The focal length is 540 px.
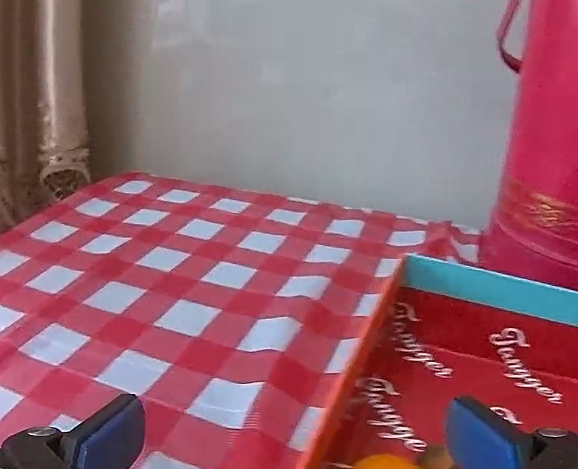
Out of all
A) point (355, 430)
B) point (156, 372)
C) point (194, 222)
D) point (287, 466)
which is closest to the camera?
point (287, 466)

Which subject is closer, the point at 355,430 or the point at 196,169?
the point at 355,430

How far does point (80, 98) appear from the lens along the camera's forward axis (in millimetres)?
581

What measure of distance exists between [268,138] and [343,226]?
0.15 m

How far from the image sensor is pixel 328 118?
1.818 feet

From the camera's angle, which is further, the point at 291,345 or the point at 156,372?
the point at 291,345

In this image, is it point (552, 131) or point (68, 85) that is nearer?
point (552, 131)

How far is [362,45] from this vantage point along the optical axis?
0.52 metres

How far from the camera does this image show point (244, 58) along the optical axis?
559mm

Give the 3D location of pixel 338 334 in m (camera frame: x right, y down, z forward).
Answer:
(0.030, 0.061, 0.326)

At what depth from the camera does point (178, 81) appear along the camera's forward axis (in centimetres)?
59.0

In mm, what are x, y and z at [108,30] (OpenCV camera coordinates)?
(-214, -245, 593)

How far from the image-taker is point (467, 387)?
0.935ft

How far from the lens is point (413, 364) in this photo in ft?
0.99

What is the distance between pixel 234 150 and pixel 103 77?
193 mm

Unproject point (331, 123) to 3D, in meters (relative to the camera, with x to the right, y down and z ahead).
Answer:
(0.044, -0.115, 0.555)

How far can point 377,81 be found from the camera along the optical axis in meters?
0.53

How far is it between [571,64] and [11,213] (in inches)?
22.38

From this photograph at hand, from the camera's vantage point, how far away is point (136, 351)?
298 mm

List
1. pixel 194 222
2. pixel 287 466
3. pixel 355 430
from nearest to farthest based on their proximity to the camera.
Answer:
pixel 287 466, pixel 355 430, pixel 194 222

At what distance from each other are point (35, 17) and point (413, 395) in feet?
1.79

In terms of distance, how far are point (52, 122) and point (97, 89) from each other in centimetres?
8.4

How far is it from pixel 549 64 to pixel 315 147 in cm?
27.1
